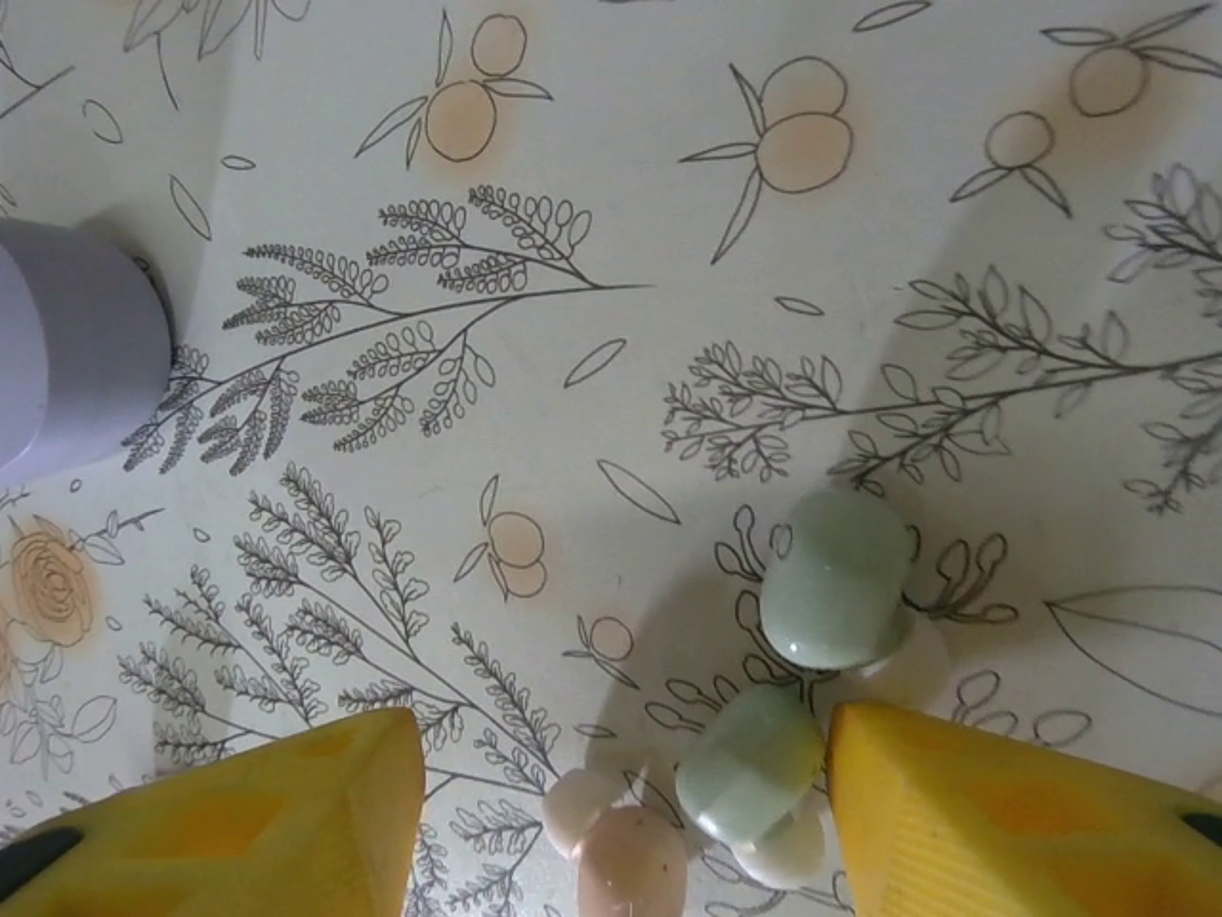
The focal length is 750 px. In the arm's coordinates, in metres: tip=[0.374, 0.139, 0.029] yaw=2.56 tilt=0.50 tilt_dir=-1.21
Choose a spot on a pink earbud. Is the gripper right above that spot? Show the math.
Pink earbud: at (634, 866)
Going straight down, the gripper lands at: (668, 689)
Gap right in the image ≈ -0.003 m
Gap up in the image ≈ -0.023 m
Image right, in the arm's axes = (cos(yaw), sin(yaw)) = (cos(2.56), sin(2.56)) = (-0.836, 0.549)
Image up, in the arm's axes = (-sin(yaw), cos(yaw)) = (-0.549, -0.836)
Move = gap right × image right + gap up × image up = -0.003 × (-0.836, 0.549) + (-0.023) × (-0.549, -0.836) = (0.015, 0.018) m
Target = tip + move = (0.374, 0.139) + (0.015, 0.018) = (0.389, 0.157) m
Distance to move = √(0.015² + 0.018²) = 0.023 m
Lined up (within 0.02 m)? 0.023 ≥ 0.02, so no
